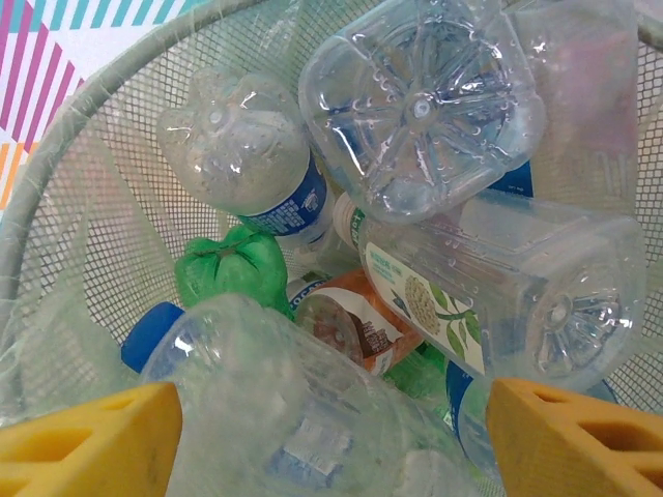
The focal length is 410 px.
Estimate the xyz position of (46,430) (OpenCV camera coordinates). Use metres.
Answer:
(-0.049, 0.031, 0.070)

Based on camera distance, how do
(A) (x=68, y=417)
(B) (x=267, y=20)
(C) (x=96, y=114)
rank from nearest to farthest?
(A) (x=68, y=417)
(C) (x=96, y=114)
(B) (x=267, y=20)

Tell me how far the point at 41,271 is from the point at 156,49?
0.350ft

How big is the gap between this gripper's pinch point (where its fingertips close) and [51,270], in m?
0.107

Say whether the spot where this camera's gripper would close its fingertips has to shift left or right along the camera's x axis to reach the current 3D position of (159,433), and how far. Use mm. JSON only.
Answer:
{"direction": "left", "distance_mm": 36}

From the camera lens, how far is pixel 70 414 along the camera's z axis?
7.4 centimetres

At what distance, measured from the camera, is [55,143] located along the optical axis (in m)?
0.149

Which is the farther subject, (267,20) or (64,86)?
(64,86)

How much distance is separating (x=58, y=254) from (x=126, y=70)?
83 mm

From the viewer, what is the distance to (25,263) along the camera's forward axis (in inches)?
5.01

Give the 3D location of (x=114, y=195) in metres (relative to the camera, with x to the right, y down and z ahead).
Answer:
(-0.089, -0.023, 0.169)

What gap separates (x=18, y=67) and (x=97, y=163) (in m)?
0.165

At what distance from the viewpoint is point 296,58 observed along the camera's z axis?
0.705ft

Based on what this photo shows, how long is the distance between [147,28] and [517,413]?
10.44 inches

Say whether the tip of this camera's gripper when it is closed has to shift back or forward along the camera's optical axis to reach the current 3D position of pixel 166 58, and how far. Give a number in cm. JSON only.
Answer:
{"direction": "forward", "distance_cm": 8.8}

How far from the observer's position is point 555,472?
67 mm

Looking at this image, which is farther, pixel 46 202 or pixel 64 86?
pixel 64 86

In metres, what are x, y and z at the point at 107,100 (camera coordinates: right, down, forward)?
(-0.090, -0.061, 0.165)

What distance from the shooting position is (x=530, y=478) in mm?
75

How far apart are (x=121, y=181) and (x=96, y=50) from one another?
0.430 feet

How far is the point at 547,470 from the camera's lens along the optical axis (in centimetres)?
7.0

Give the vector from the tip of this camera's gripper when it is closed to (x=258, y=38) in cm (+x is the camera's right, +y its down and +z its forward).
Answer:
(-3.5, -13.9, 10.6)

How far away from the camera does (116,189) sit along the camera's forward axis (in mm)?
170

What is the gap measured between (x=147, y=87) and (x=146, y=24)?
0.083 meters

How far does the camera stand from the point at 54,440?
71 millimetres

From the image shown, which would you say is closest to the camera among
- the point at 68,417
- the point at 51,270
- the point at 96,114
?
the point at 68,417

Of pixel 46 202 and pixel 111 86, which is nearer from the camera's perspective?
pixel 46 202
